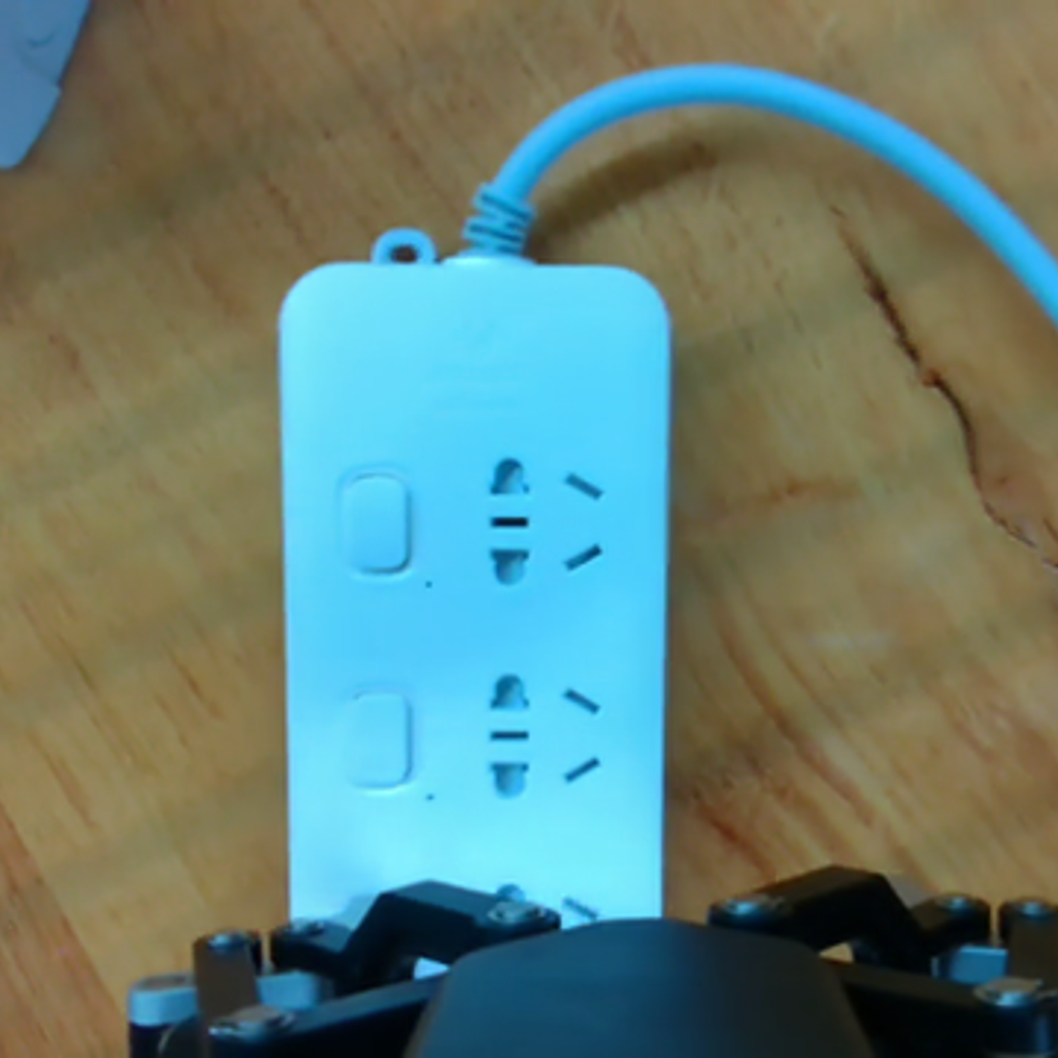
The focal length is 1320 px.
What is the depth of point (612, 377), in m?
0.253
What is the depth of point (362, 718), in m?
0.259
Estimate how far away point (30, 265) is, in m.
0.277
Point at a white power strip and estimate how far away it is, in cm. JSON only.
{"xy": [471, 368], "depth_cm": 25.2}
